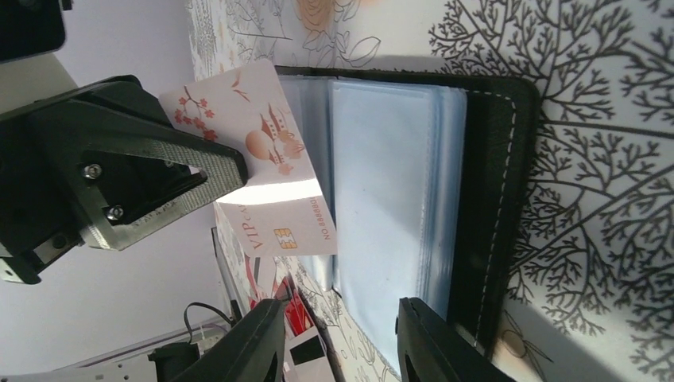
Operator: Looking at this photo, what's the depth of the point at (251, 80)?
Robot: 4.8 in
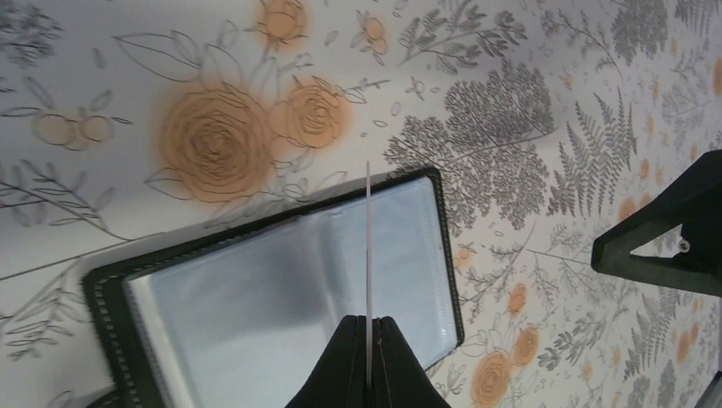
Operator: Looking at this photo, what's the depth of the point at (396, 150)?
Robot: 7.2 in
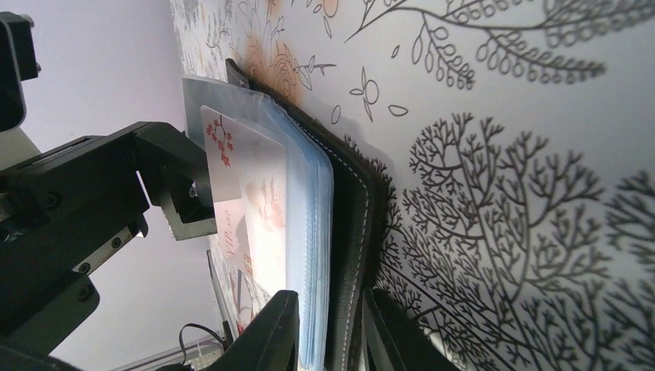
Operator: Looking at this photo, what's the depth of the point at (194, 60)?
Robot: 14.8 in
